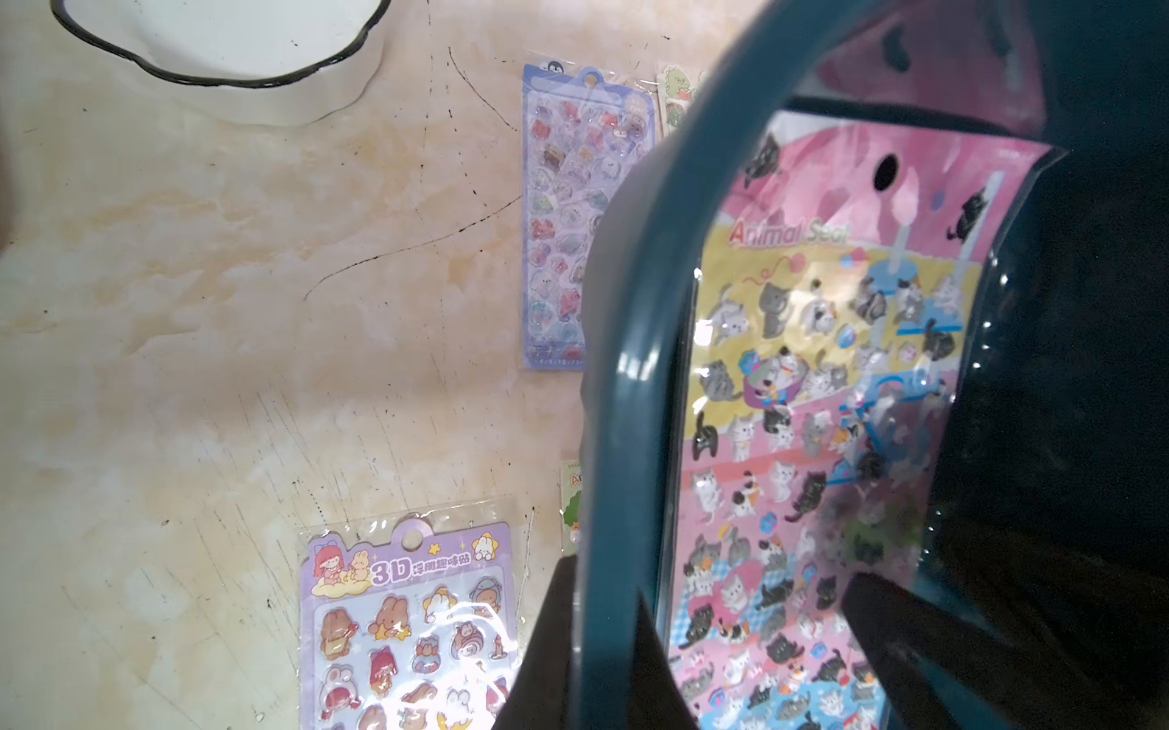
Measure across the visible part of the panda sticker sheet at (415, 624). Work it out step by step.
Real size ~ 9.5 cm
Edges: (301, 624), (516, 624)
Size in pixels = 516 - 301 = 215 px
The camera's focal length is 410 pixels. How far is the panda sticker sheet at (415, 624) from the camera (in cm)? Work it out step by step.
Depth = focal length * real size / size in pixels = 410 * 9.5 / 215 = 18.1 cm
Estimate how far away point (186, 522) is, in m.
0.17
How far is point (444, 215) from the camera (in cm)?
23.2
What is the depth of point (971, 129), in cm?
10.4
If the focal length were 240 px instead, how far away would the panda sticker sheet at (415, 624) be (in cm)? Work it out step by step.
Depth = focal length * real size / size in pixels = 240 * 9.5 / 215 = 10.6 cm
